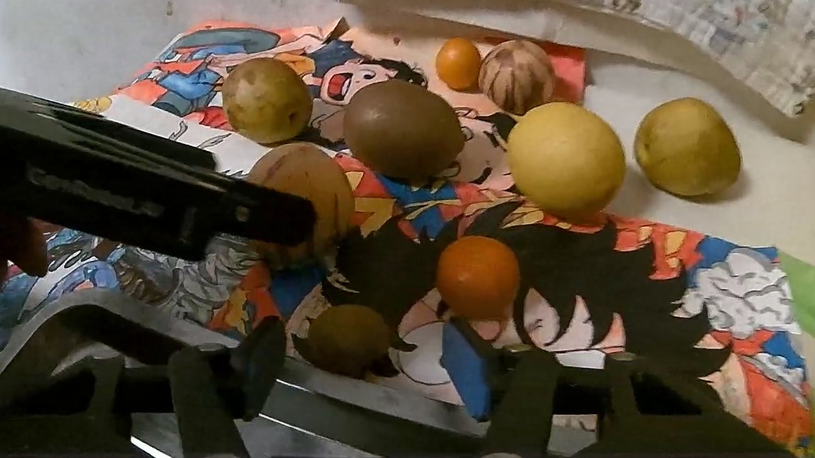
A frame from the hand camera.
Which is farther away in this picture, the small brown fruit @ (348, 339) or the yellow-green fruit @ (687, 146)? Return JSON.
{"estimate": "yellow-green fruit"}

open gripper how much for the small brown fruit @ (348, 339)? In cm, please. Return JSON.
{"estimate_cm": 3.1}

